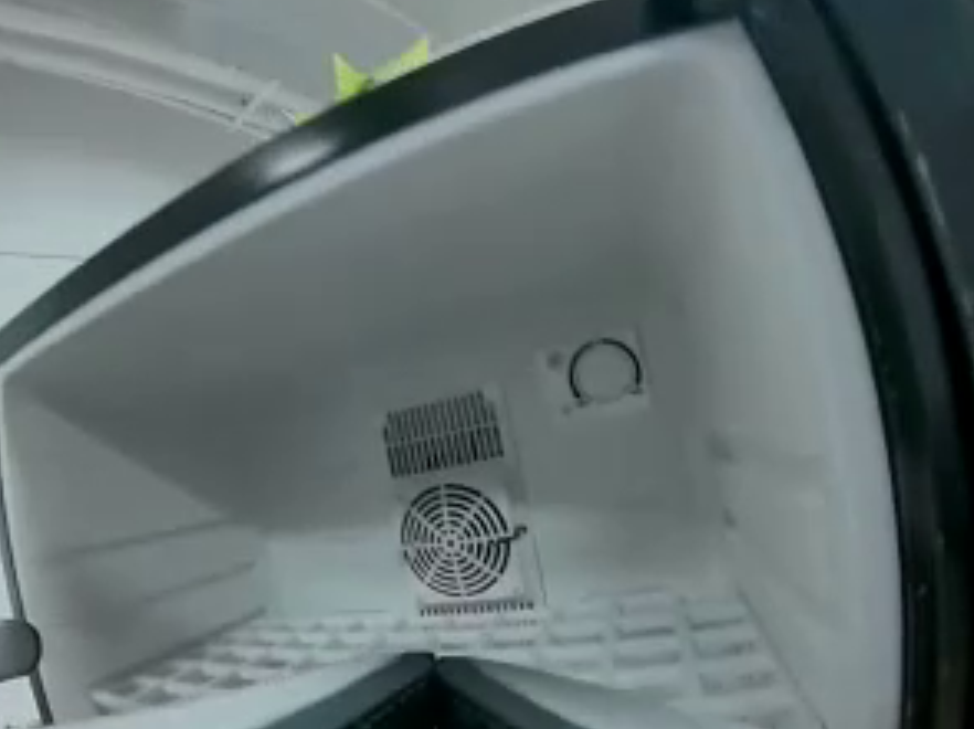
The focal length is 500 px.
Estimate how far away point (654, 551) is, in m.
0.30
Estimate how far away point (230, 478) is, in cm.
39.0
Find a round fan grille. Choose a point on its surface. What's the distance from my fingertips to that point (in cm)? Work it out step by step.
Where the fingertips would meet: at (415, 647), depth ≈ 10.7 cm
Round fan grille: at (458, 538), depth ≈ 34.8 cm
Forward = object depth − fingertip depth = 34.8 − 10.7 = 24.1 cm
Right of the fingertips ≈ 1.6 cm
Down from the fingertips ≈ 3.7 cm
Distance = √(forward² + right² + down²) = √(24.1² + 1.6² + 3.7²) = 24.4 cm
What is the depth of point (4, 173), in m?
1.56
